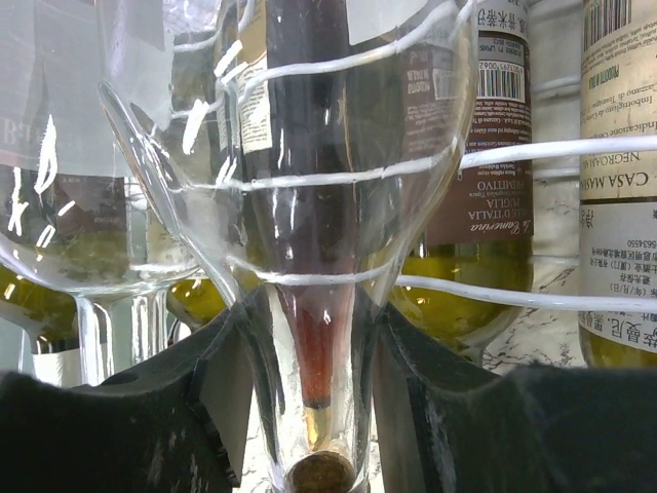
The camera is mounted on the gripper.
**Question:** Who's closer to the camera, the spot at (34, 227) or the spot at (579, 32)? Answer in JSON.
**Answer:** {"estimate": "spot at (34, 227)"}

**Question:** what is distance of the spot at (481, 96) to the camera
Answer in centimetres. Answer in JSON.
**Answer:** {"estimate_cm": 14.8}

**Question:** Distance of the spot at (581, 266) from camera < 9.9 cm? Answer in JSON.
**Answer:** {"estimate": false}

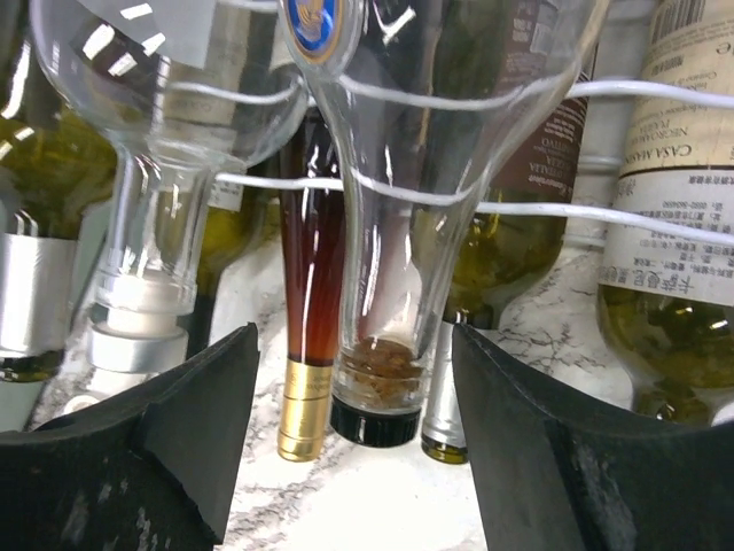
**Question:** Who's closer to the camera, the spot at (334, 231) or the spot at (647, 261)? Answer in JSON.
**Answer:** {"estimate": "spot at (647, 261)"}

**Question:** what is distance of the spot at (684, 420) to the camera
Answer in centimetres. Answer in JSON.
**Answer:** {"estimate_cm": 17.8}

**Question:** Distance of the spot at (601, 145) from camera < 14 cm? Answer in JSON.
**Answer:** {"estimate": false}

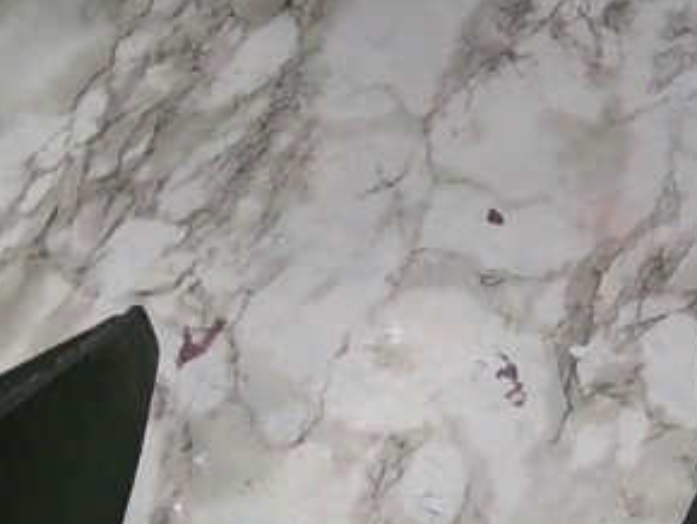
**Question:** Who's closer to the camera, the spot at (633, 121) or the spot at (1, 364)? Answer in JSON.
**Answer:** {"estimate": "spot at (1, 364)"}

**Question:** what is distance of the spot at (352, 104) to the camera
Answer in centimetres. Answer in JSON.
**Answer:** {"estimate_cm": 47.9}

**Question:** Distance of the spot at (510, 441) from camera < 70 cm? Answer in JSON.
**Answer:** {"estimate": true}

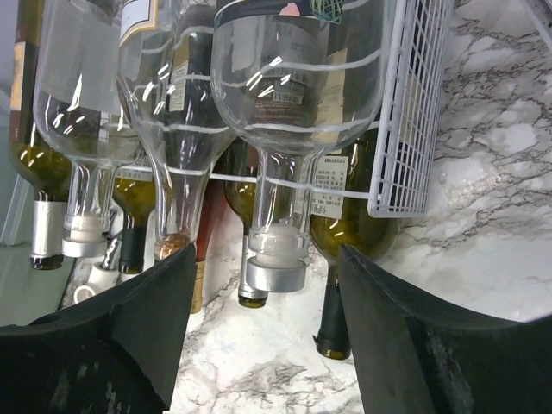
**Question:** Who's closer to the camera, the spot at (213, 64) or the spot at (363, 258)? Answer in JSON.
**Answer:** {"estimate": "spot at (363, 258)"}

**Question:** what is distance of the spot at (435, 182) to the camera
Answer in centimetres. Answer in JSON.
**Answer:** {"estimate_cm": 28.6}

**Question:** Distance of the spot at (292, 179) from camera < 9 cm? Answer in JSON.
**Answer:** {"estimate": false}

